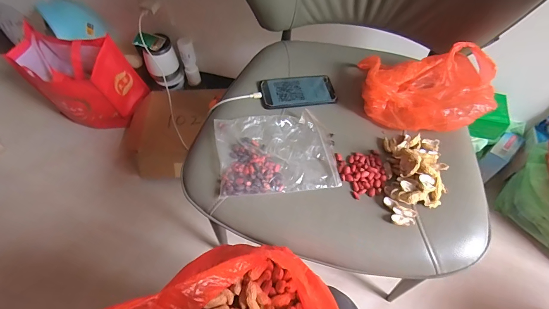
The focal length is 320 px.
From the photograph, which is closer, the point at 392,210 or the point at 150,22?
the point at 392,210

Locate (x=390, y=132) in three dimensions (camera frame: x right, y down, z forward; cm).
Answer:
(19.7, -3.8, 53.9)

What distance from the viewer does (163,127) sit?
968 mm

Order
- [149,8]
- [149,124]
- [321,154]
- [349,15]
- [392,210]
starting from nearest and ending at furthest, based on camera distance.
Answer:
[392,210] → [321,154] → [349,15] → [149,8] → [149,124]

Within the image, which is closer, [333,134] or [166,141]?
[333,134]

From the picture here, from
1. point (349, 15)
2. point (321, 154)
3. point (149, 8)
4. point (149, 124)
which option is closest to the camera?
point (321, 154)

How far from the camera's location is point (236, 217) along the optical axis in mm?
480

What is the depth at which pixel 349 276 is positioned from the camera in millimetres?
821

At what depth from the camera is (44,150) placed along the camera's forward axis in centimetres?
109.9

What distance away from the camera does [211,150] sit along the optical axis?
1.645ft

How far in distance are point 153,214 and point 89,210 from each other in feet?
1.37

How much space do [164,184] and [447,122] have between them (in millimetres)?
757

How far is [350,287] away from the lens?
31.39 inches

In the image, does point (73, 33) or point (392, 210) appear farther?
point (73, 33)

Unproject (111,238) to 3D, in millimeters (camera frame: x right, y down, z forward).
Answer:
(-482, 250, 935)

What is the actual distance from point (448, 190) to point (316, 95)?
0.27 meters

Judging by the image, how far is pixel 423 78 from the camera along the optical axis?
556mm

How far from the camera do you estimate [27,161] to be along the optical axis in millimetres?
1110

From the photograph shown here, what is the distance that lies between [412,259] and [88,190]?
112.7 cm

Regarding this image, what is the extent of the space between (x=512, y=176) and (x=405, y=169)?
641mm

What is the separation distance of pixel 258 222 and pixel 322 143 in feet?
0.54

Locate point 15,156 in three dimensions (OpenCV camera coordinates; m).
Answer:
(-0.884, 0.008, 1.079)

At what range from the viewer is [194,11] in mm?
937
